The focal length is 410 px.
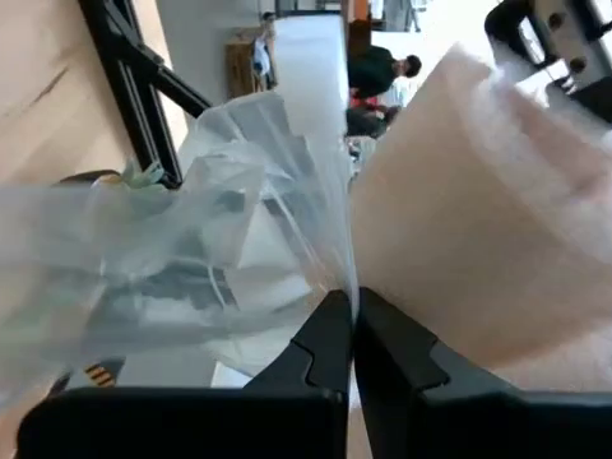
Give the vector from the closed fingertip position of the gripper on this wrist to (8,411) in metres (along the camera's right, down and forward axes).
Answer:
(-0.265, 0.135, 0.239)

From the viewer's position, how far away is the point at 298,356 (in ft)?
0.219

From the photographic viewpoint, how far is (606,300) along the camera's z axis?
0.108 m

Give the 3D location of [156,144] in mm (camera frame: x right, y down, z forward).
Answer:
(-202, -115, 559)

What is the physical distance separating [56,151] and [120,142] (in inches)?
4.48

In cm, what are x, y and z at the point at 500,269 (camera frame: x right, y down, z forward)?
(5.0, 1.0, 10.4)

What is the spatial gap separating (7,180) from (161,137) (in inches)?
9.41

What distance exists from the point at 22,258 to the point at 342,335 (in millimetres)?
276

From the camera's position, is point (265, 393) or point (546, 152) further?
point (546, 152)

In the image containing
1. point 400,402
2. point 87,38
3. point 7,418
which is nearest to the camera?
point 400,402

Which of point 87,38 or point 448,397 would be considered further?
point 87,38

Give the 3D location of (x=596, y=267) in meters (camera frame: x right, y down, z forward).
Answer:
(0.075, 0.010, 0.105)

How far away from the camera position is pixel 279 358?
0.066 metres

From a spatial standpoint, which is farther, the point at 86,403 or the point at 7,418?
the point at 7,418

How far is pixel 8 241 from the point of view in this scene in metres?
0.272

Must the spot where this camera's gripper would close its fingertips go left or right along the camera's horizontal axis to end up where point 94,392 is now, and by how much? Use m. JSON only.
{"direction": "left", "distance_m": 0.028}

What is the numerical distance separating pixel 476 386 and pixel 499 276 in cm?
5.5

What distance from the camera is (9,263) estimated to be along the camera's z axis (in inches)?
10.58

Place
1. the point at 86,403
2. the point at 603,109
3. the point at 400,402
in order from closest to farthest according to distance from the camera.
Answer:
the point at 86,403 → the point at 400,402 → the point at 603,109

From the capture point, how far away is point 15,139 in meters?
0.344

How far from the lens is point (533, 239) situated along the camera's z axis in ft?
0.327

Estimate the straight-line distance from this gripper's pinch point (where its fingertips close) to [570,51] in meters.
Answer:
0.148

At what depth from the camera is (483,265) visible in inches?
4.13

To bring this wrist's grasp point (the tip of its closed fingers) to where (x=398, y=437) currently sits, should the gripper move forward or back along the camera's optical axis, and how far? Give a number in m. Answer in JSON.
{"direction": "back", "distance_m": 0.043}

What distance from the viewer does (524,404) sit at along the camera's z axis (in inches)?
1.35

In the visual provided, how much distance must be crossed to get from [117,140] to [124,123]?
0.027 metres
